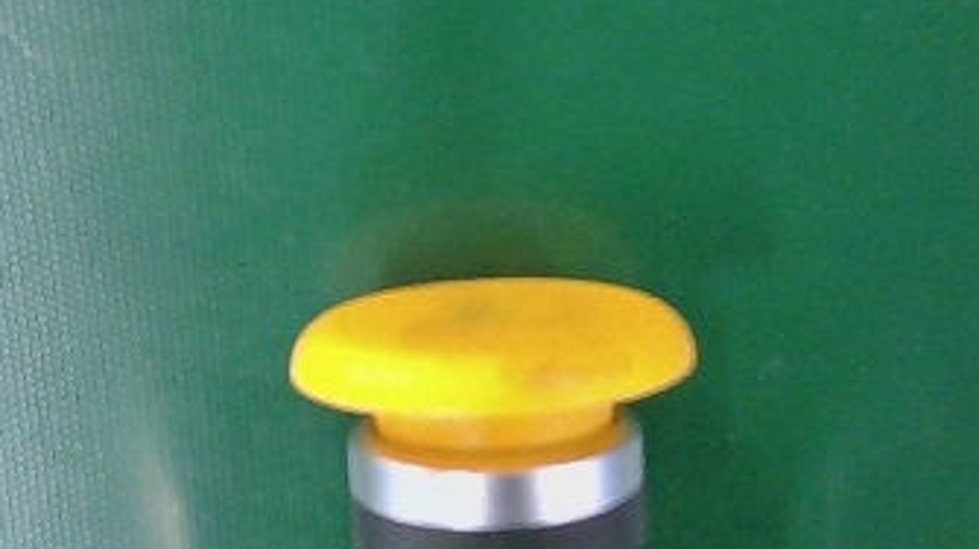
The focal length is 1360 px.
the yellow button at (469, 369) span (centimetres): 4.1
